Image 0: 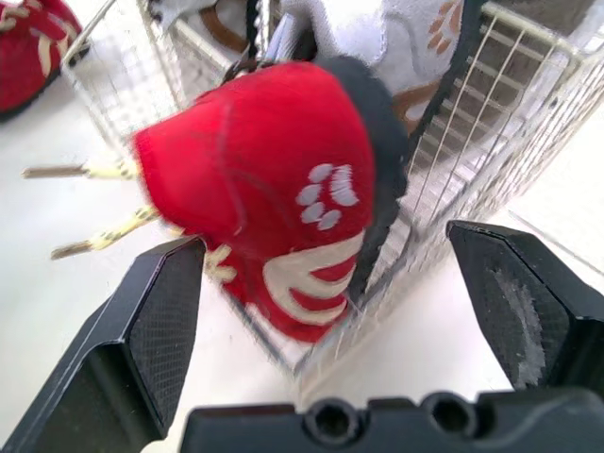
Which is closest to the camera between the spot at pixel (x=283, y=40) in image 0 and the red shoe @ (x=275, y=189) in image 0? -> Going with the red shoe @ (x=275, y=189) in image 0.
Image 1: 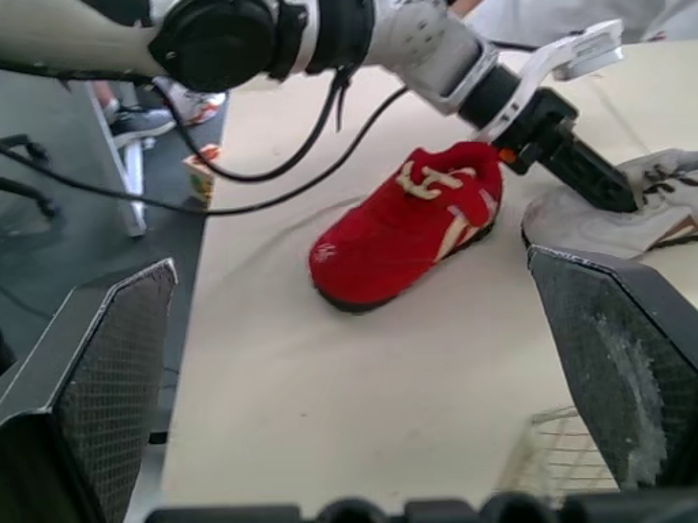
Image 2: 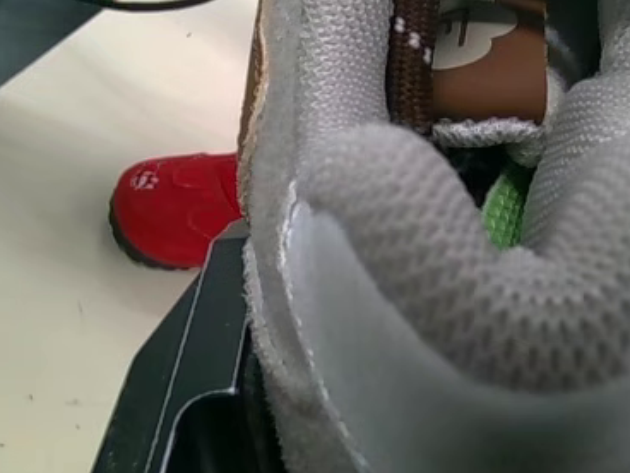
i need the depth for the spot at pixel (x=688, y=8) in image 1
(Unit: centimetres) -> It's roughly 73.7 cm from the lens.
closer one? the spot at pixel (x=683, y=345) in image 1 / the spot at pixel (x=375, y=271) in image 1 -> The nearer one is the spot at pixel (x=683, y=345) in image 1.
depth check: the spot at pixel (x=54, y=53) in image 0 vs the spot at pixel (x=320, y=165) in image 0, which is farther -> That would be the spot at pixel (x=54, y=53) in image 0.
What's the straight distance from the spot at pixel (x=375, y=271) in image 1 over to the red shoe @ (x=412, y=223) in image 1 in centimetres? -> Close to 4.3 cm.
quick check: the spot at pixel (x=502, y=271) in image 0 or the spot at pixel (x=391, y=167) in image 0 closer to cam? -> The spot at pixel (x=502, y=271) in image 0.
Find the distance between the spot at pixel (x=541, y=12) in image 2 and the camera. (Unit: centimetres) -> I'd estimate 7.4 cm.
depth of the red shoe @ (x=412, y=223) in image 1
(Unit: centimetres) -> 35.9 cm or so.
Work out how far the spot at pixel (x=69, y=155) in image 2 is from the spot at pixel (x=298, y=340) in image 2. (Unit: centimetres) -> Just about 37.6 cm.
